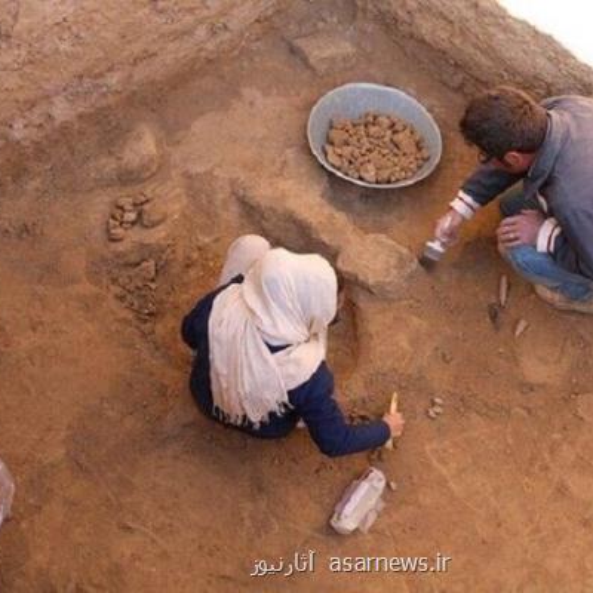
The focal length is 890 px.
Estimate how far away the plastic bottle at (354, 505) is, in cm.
311.1
